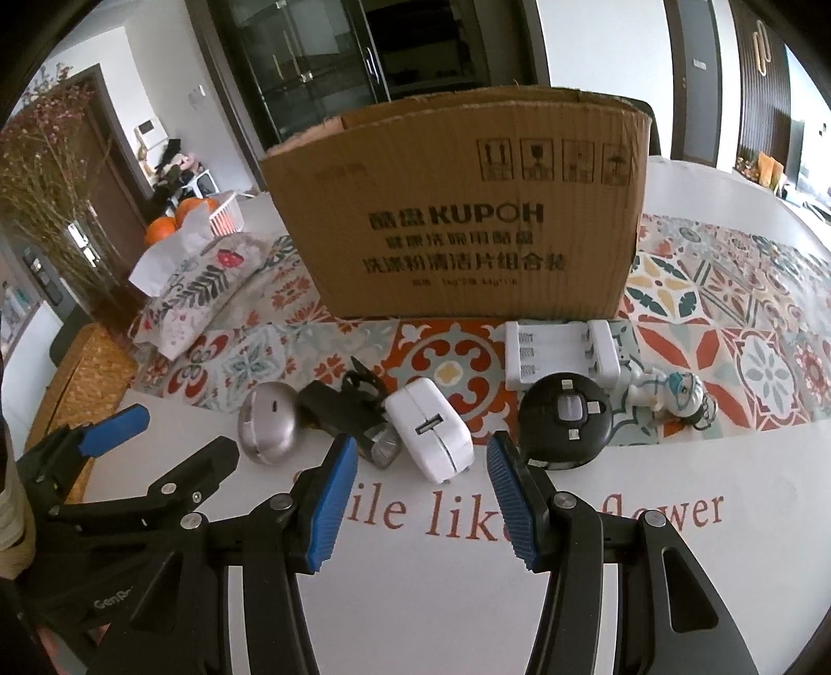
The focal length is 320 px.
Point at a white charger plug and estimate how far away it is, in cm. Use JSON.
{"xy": [431, 431], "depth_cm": 14.3}
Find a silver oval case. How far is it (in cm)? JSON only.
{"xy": [268, 431], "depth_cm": 18.4}
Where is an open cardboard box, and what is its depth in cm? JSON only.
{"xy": [468, 218], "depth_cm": 17.0}
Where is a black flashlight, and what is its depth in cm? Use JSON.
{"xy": [353, 421], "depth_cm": 17.6}
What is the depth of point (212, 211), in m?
0.431
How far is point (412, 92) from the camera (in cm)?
233.2
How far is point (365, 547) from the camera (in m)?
0.154
